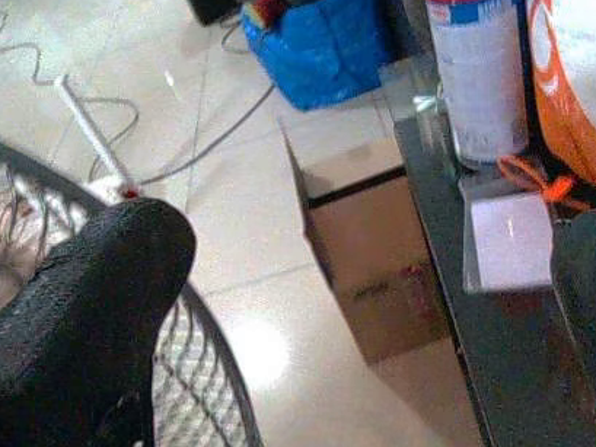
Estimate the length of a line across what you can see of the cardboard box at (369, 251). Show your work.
Real size ≈ 35.1 cm
Opposite edges: (340, 154), (400, 352)
Apparent size = sqrt((400 - 340)^2 + (352 - 154)^2) = 207 px
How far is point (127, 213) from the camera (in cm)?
9.2
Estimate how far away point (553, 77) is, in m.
0.347
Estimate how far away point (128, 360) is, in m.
0.077
